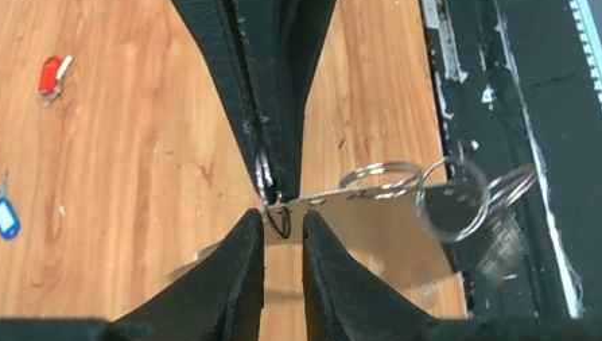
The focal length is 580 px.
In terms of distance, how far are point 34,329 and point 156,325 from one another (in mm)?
45

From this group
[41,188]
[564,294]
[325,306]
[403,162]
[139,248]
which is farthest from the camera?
[41,188]

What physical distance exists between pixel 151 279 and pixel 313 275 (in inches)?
16.46

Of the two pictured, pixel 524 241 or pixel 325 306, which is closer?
pixel 325 306

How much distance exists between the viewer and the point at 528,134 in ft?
1.47

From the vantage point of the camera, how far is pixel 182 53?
1.884 ft

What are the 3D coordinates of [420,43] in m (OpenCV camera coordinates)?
(0.104, -0.111, 0.506)

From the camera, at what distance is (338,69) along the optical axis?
519 millimetres

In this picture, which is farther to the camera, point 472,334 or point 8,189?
point 8,189

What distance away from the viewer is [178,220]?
1.663 ft

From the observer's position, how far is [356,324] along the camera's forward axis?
0.08 meters

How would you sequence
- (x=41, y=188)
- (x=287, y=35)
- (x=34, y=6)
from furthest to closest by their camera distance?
(x=34, y=6) → (x=41, y=188) → (x=287, y=35)

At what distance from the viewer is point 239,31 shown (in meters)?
0.13

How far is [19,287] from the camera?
0.53 metres

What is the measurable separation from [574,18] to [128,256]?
42.4 cm

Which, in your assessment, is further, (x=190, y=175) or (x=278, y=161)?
(x=190, y=175)

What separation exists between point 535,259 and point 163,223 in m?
0.30

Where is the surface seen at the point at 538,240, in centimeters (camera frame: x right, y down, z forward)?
(16.8, 5.0, 42.1)

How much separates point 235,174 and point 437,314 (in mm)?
203

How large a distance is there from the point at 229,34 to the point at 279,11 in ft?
0.05

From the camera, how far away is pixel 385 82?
0.50m

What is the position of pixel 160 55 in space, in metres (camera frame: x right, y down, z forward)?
(-0.143, -0.116, 0.582)

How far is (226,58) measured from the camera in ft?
0.44
